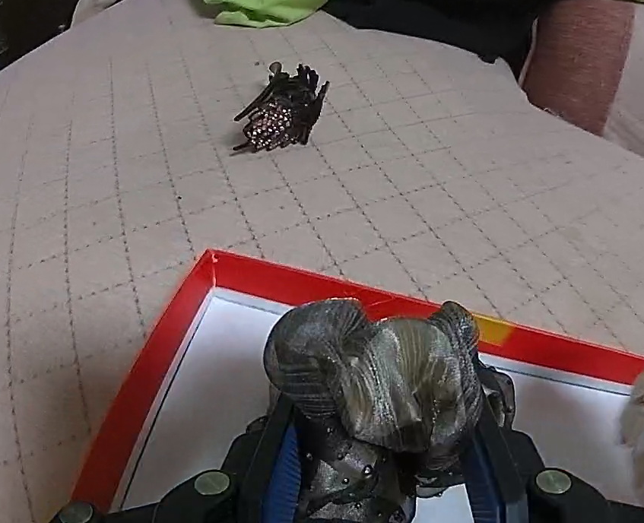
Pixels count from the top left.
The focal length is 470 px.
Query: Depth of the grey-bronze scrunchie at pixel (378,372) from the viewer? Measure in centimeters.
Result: roughly 9.5 centimeters
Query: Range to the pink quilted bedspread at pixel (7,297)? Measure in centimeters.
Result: roughly 20.0 centimeters
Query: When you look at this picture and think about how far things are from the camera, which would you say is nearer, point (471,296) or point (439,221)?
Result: point (471,296)
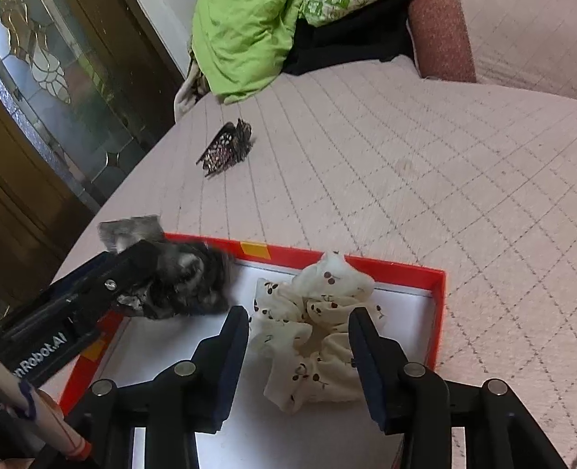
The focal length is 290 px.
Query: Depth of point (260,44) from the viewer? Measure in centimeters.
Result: roughly 45.7 centimeters
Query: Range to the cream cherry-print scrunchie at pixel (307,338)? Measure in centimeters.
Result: roughly 14.0 centimeters
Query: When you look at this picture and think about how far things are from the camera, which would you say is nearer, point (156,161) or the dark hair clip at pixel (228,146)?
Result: the dark hair clip at pixel (228,146)
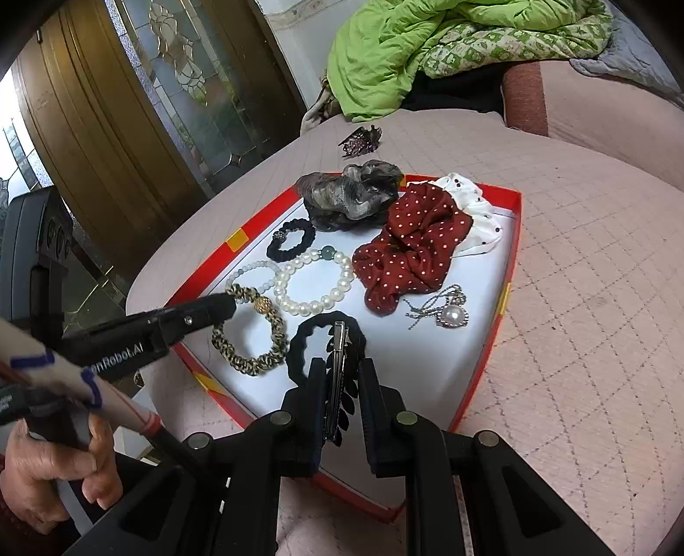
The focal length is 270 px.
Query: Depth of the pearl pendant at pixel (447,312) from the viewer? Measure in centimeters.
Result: roughly 15.7 centimeters
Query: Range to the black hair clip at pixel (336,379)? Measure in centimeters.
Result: roughly 10.8 centimeters
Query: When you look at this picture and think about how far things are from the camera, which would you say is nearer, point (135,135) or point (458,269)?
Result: point (458,269)
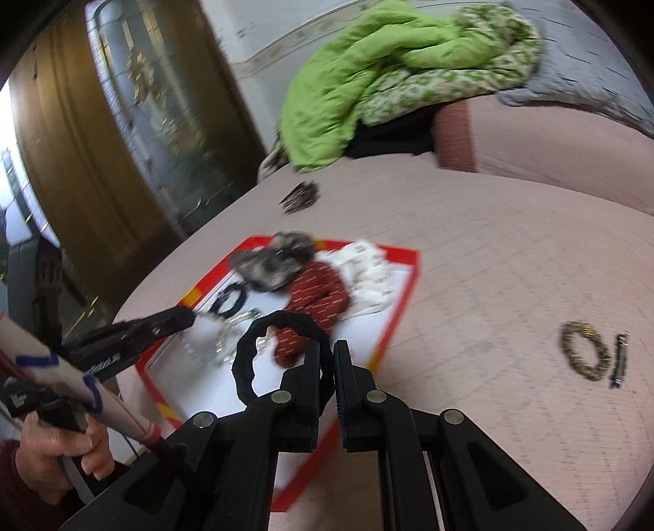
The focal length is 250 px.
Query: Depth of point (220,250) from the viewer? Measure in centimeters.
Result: roughly 46.2 centimeters
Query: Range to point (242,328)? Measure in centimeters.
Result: roughly 26.2 centimeters
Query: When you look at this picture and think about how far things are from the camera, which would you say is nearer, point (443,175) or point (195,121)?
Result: point (443,175)
